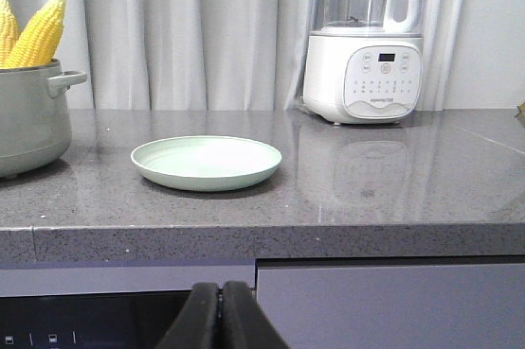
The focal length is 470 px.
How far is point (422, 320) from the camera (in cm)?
56.2
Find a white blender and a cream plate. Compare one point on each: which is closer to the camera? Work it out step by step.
White blender: at (364, 59), depth ≈ 85.8 cm
Cream plate: at (193, 163), depth ≈ 67.5 cm
Depths: 67.5 < 85.8
Closer: cream plate
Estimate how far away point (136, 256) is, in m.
0.50
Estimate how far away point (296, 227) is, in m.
0.50
